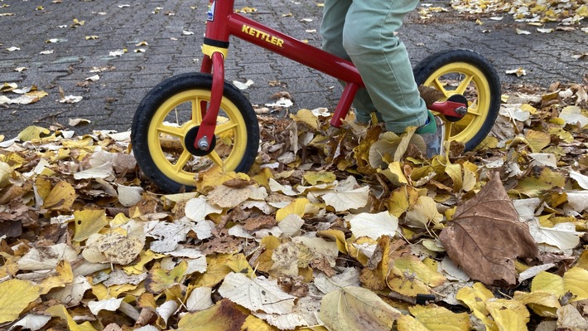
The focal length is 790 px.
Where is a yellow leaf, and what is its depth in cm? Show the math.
Position in the image: (412, 277)
Opposite edges: (390, 274), (445, 280)
Span in the image = √((445 − 390)² + (280 − 274)²) = 55 px
Physical span ≈ 9.6 cm
Distance from the camera = focal length × physical span ÷ span in the image = 790 × 9.6 ÷ 55 = 137.9 cm
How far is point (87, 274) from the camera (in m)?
1.433
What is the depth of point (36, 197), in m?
1.646
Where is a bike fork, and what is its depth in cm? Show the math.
Position in the image: (214, 103)
Opposite edges: (204, 151), (218, 51)
Span in the image = √((218 − 204)² + (151 − 51)²) = 101 px
Physical span ≈ 21.4 cm
Distance from the camera = focal length × physical span ÷ span in the image = 790 × 21.4 ÷ 101 = 167.4 cm
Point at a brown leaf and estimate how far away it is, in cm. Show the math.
Position in the image: (489, 236)
Opposite edges: (484, 187), (493, 282)
Span in the image = √((493 − 484)² + (282 − 187)²) = 95 px
Physical span ≈ 17.2 cm
Distance from the camera = focal length × physical span ÷ span in the image = 790 × 17.2 ÷ 95 = 143.0 cm
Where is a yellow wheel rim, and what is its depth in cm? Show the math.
Position in the image: (180, 127)
Opposite edges: (148, 141), (246, 131)
Span in the image = √((246 − 148)² + (141 − 131)²) = 99 px
Physical span ≈ 21.8 cm
Distance from the camera = focal length × physical span ÷ span in the image = 790 × 21.8 ÷ 99 = 174.0 cm
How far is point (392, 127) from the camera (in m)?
1.801
